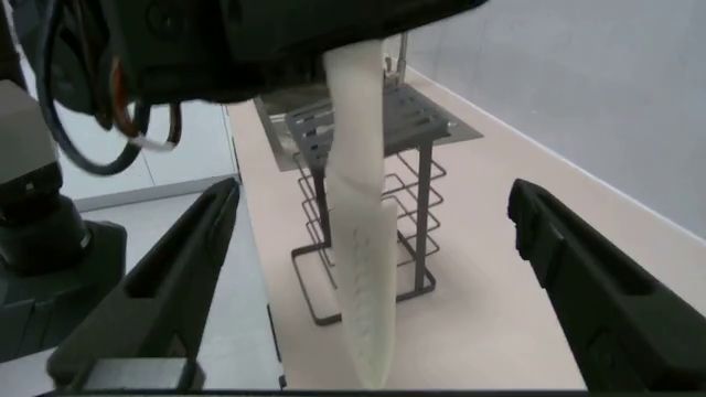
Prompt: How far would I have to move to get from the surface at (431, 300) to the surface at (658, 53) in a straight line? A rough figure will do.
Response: 48 cm

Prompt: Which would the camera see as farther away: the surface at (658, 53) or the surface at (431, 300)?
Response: the surface at (658, 53)

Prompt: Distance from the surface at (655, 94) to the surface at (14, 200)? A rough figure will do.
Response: 79 cm

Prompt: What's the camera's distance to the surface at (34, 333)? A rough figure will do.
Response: 35 cm

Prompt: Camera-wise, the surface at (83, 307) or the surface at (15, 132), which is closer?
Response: the surface at (15, 132)

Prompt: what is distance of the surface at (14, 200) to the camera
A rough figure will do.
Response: 35 cm

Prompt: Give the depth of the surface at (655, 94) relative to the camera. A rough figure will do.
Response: 50 cm

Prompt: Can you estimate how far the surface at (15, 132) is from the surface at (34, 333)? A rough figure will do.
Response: 20 cm

